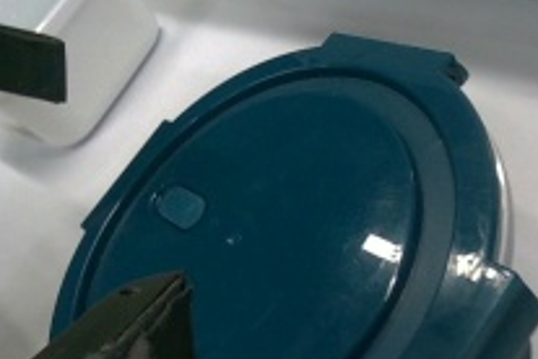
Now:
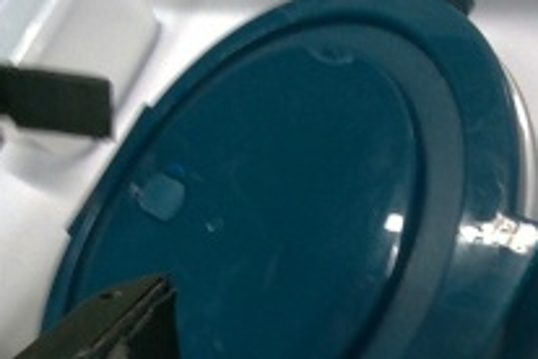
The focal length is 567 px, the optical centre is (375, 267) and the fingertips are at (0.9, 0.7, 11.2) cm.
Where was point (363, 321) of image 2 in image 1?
[363, 334]
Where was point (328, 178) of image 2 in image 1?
[339, 211]
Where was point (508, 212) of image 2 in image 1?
[486, 258]
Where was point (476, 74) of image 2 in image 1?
[469, 142]
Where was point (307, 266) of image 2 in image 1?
[317, 284]
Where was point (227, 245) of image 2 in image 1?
[244, 258]
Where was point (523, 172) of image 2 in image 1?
[500, 227]
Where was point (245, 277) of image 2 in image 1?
[260, 287]
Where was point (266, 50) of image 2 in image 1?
[284, 89]
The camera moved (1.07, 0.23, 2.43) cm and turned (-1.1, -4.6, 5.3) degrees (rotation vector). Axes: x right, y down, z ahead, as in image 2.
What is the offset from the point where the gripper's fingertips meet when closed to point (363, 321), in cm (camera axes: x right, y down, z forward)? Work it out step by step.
In image 1: (363, 334)
Lens distortion: small
Without the rotation = (363, 334) rotated by (1.1, 4.6, -5.3) degrees = (414, 322)
Parallax in x = 414 − 363 = 51 px
Pixels from centre = 414 − 375 = 39 px
Depth = (focal length × move right − pixels from centre × move ahead) / parallax = (567 × 1.07 − 39 × 2.43) / 51 = (606.69 − 94.77) / 51 = 511.92 / 51 = 10.0 cm
Right of the camera = (x − centre x) × depth / focal length = (363 − 375) × 10.0 / 567 = -0.2 cm
Down from the camera = (y − centre y) × depth / focal length = (321 − 267) × 10.0 / 567 = 1.0 cm
Offset = (right, down, depth) − fingertips = (-0.2, 1.0, 10.0) − (0.9, 0.7, 11.2) = (-1.1, 0.3, -1.2) cm
Between the fingers? yes
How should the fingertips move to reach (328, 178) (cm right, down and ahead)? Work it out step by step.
In image 1: (339, 211)
Lens distortion: small
Without the rotation = (339, 211) rotated by (1.1, 4.6, -5.3) degrees = (379, 202)
Parallax in x = 379 − 328 = 51 px
Pixels from centre = 379 − 375 = 4 px
Depth = (focal length × move right − pixels from centre × move ahead) / parallax = (567 × 1.07 − 4 × 2.43) / 51 = (606.69 − 9.72) / 51 = 596.97 / 51 = 11.7 cm
Right of the camera = (x − centre x) × depth / focal length = (328 − 375) × 11.7 / 567 = -1.0 cm
Down from the camera = (y − centre y) × depth / focal length = (178 − 267) × 11.7 / 567 = -1.8 cm
Offset = (right, down, depth) − fingertips = (-1.0, -1.8, 11.7) − (0.9, 0.7, 11.2) = (-1.9, -2.5, 0.5) cm
Between the fingers? no
